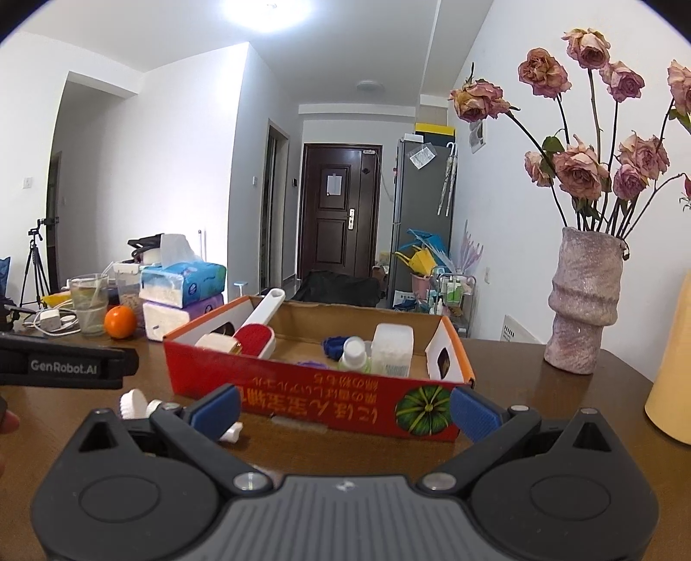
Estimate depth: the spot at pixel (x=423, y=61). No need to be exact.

241 cm.

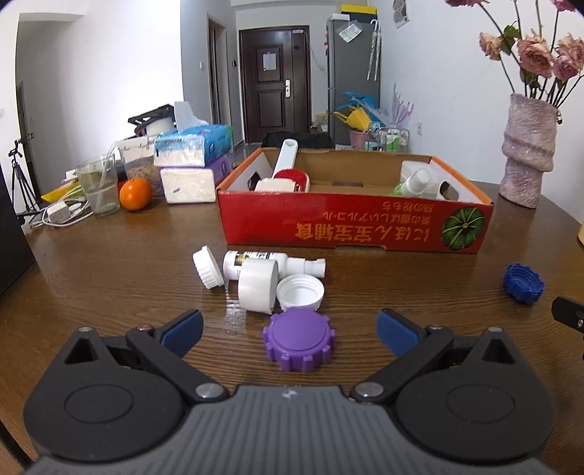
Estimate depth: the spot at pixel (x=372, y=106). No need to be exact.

223 cm.

